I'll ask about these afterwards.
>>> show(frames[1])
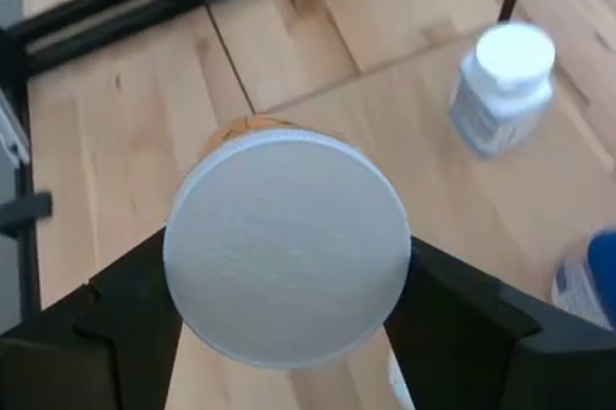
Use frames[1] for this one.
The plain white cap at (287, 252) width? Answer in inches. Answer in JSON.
{"estimate_in": 1.8}
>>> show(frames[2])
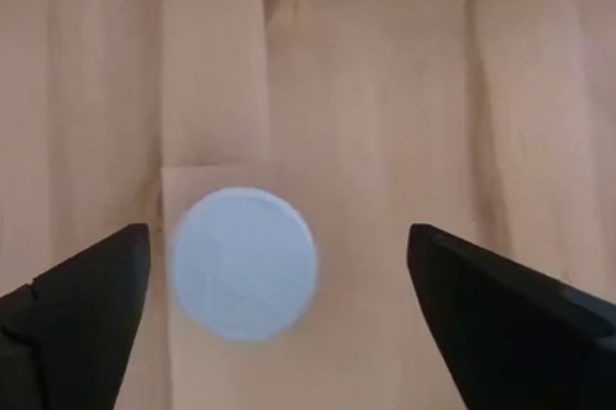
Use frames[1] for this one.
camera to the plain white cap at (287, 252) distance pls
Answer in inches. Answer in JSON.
{"estimate_in": 3.2}
